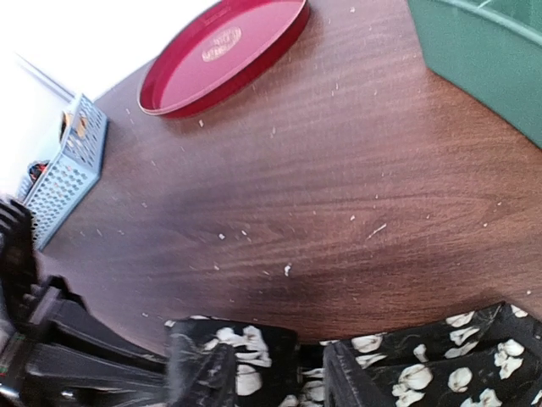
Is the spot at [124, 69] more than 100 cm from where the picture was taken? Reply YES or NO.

NO

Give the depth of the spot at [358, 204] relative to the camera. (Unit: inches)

7.2 in

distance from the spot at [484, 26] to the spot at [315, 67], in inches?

7.0 in

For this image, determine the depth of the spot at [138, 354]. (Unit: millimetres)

127 mm

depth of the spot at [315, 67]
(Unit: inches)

10.4 in

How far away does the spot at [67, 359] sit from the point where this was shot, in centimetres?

10.3 cm

